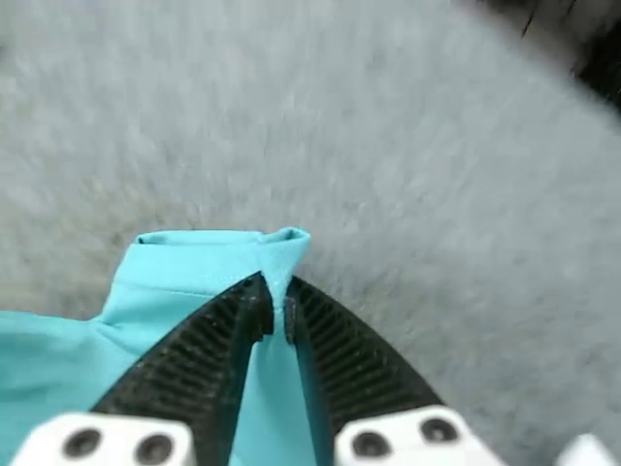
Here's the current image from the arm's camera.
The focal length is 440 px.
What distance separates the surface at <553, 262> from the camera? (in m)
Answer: 0.293 m
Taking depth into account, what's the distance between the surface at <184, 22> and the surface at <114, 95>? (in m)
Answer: 0.071 m
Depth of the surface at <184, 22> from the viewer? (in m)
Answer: 0.304 m
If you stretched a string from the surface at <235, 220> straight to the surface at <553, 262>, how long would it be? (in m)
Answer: 0.211 m
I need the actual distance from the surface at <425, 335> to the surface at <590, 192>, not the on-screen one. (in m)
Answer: 0.156 m
